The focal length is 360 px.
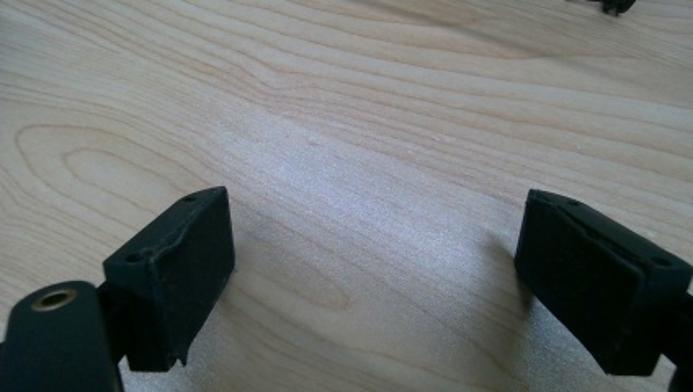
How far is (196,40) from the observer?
0.143 metres

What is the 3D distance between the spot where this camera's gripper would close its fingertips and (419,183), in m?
0.018

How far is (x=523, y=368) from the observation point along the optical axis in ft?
0.291

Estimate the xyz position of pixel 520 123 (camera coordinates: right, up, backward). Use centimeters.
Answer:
(6.1, 2.5, -12.4)

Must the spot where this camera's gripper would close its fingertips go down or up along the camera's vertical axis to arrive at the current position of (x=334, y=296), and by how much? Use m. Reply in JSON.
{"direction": "down", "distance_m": 0.021}

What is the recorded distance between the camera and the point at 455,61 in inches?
5.40

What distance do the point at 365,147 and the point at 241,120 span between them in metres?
0.045

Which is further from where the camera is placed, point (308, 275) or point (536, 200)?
point (308, 275)

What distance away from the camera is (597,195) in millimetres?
111

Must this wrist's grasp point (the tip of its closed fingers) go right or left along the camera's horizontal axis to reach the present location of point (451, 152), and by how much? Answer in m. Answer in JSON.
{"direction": "right", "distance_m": 0.026}

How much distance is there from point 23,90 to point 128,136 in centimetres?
4.9

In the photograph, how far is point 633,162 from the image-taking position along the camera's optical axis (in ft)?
0.382

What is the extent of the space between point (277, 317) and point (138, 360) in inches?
1.48

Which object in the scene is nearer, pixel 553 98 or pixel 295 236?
pixel 295 236

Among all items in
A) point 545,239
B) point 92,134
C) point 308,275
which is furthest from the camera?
point 92,134

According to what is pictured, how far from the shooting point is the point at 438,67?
136 mm

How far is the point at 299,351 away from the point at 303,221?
0.036 metres

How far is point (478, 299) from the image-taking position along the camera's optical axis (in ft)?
0.316

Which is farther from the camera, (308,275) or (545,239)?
(308,275)

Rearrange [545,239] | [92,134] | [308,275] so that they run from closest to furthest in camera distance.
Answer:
[545,239] → [308,275] → [92,134]

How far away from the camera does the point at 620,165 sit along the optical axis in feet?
0.381

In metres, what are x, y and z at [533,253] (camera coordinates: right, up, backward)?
(0.044, -0.014, -0.083)

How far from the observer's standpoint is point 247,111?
126 millimetres

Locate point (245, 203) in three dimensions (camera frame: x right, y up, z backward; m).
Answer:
(-0.031, -0.002, -0.110)

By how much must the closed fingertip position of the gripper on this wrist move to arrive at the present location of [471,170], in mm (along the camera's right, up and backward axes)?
(32, 15, -3)

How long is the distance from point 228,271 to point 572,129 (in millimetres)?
122

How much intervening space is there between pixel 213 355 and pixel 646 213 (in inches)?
5.20
